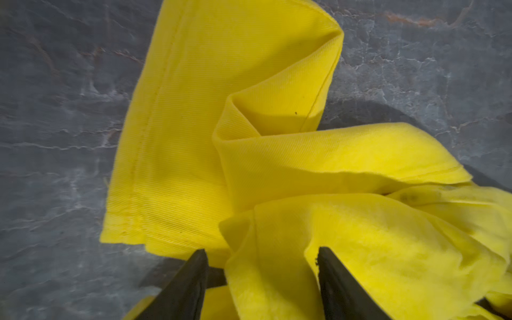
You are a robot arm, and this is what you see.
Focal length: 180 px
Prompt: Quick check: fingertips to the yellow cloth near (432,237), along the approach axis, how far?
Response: 0.024 m

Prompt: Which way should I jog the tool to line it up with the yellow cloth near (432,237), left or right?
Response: right

